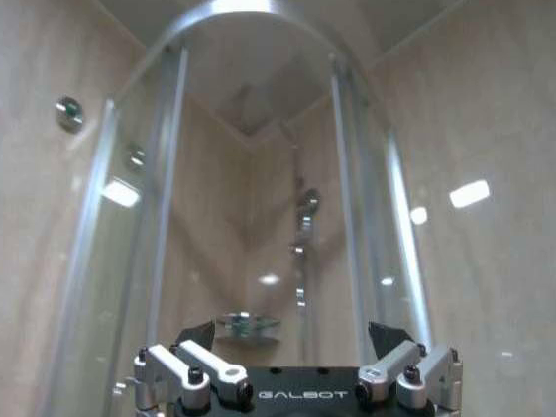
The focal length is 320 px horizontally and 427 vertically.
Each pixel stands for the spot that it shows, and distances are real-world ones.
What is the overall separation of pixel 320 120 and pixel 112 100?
1.020m

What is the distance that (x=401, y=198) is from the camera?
51.29 inches

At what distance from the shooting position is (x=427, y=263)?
3.918 feet

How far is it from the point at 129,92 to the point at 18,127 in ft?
1.225

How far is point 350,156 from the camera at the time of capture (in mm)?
1006

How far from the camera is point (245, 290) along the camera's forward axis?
172.7cm

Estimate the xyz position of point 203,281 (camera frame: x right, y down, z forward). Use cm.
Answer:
(-35.1, 25.9, 151.7)

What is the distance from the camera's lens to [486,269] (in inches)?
42.32

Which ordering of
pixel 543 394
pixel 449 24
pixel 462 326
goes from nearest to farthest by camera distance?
pixel 543 394 → pixel 462 326 → pixel 449 24

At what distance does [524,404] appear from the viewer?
906 mm

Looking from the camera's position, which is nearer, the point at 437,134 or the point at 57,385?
the point at 57,385

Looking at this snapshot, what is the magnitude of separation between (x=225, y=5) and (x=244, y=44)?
57.2cm

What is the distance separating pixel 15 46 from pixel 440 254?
1611 mm

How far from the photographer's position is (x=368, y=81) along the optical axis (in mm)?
1319

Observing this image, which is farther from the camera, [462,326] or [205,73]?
[205,73]

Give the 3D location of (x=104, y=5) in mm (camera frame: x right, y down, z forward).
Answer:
(-779, -683, 1466)

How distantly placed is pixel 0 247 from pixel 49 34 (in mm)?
657

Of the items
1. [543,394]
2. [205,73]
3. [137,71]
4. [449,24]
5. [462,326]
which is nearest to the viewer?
[543,394]

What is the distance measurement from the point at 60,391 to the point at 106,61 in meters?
1.018

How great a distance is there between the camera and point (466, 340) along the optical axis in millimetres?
1043

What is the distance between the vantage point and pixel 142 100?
1.225 metres

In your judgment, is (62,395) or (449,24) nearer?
(62,395)

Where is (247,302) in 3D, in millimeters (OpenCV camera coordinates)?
(-163, 372, 1700)
